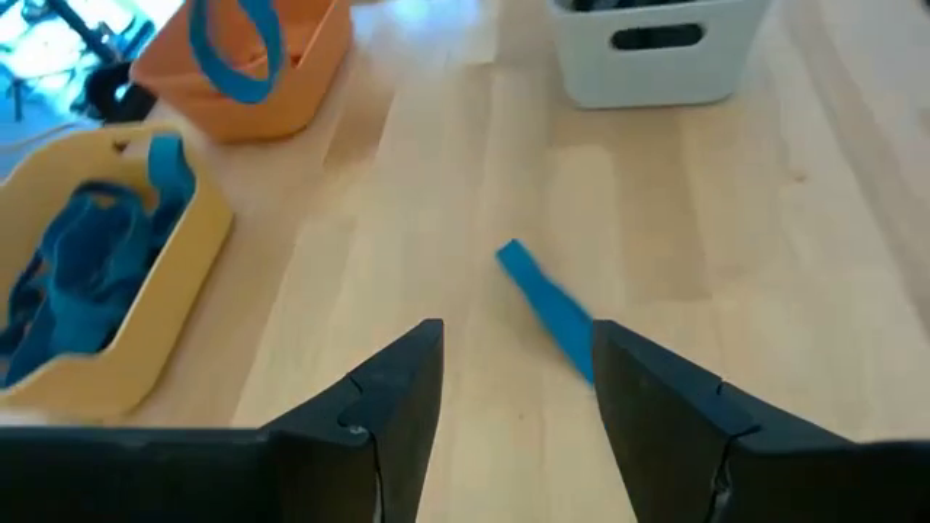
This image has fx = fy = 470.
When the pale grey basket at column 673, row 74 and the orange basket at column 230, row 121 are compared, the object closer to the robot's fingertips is the pale grey basket.
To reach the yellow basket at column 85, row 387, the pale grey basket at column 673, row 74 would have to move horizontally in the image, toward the left.
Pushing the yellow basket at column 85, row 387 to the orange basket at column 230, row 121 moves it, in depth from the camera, farther
